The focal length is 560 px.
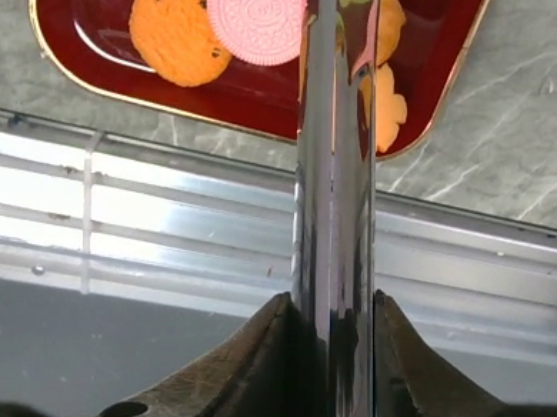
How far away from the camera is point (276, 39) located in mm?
231

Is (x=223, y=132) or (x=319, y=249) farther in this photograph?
(x=223, y=132)

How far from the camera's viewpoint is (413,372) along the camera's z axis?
0.089 m

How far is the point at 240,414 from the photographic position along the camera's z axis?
0.257 ft

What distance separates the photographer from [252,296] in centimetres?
32.5

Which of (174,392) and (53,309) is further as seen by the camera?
(53,309)

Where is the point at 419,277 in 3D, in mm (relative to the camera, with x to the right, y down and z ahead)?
(81, 40, 316)

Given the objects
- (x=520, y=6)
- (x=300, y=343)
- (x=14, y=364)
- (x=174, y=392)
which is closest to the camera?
(x=174, y=392)

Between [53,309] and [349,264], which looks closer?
[349,264]

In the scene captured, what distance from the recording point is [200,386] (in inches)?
3.46

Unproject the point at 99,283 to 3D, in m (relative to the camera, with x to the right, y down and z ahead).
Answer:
(-0.098, 0.042, 0.323)

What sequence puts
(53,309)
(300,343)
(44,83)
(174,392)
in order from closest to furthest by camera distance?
(174,392) → (300,343) → (44,83) → (53,309)

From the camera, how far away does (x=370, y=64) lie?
0.491ft

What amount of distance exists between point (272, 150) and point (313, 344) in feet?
0.548

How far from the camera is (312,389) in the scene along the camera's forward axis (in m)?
0.119

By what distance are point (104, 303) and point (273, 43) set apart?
0.182m

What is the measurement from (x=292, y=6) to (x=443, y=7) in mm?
63

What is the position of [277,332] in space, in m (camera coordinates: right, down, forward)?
(0.000, 0.026, 0.117)

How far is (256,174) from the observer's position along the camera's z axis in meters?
0.286

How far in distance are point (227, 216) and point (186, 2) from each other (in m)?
0.108

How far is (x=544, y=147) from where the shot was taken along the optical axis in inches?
10.66

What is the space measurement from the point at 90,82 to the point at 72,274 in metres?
0.121

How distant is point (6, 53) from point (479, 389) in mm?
247
